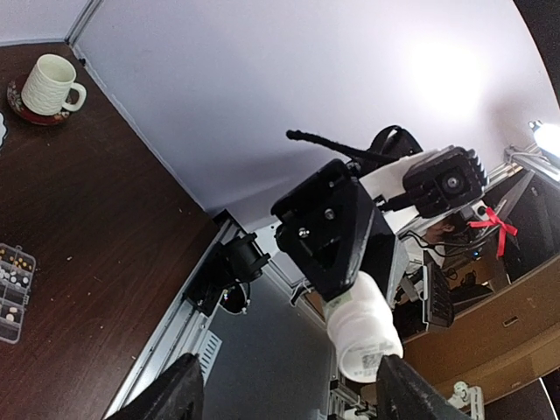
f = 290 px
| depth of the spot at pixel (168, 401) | 7 centimetres |
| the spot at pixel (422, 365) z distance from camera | 231 centimetres |
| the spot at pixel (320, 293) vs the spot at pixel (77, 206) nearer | the spot at pixel (320, 293) |
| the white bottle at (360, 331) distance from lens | 10 centimetres |
